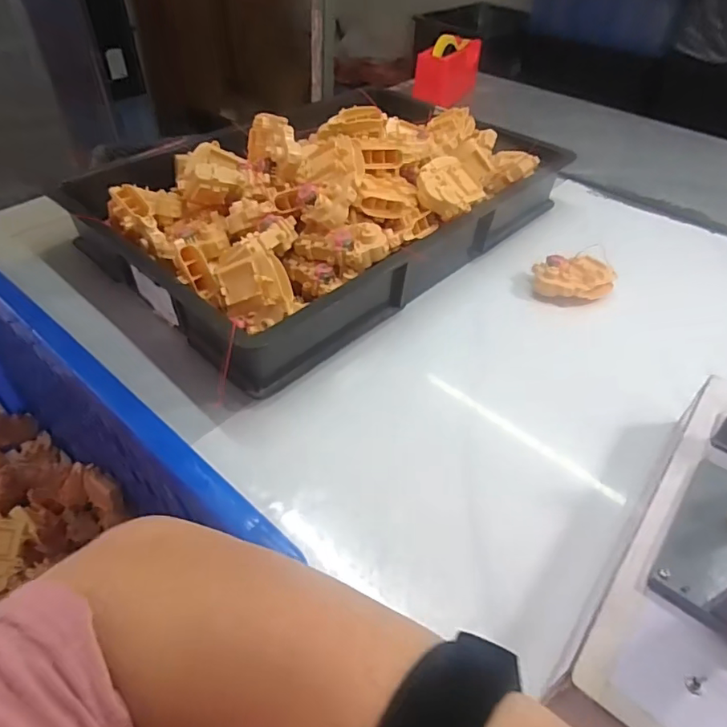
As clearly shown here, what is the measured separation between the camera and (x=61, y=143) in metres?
1.564

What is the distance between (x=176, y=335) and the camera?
0.572m

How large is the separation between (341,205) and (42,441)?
0.683m

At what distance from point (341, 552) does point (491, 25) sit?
2523mm

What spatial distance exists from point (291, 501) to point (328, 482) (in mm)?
40

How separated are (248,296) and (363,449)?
7.13 inches

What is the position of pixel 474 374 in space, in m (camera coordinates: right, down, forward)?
(0.124, 0.012, 0.576)

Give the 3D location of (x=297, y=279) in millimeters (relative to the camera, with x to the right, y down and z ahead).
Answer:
(-73, -92, 567)

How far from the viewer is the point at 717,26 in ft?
5.572

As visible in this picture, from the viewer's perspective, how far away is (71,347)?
0.525 metres

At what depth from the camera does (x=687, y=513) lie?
1.191 ft

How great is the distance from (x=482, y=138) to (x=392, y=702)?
2.407 feet

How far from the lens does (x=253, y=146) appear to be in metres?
0.630

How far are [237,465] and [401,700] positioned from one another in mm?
351

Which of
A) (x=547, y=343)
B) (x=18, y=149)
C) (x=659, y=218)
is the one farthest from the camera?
(x=18, y=149)

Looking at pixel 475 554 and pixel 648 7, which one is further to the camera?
pixel 648 7

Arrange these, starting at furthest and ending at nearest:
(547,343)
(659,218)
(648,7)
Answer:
(648,7) → (659,218) → (547,343)

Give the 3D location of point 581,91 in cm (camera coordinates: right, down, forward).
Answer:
(87.6, -109.5, 207.5)

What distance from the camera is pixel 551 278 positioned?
0.633 m

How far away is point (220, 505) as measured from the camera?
411 millimetres

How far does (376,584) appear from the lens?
391 mm

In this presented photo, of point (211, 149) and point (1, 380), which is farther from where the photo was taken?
point (1, 380)
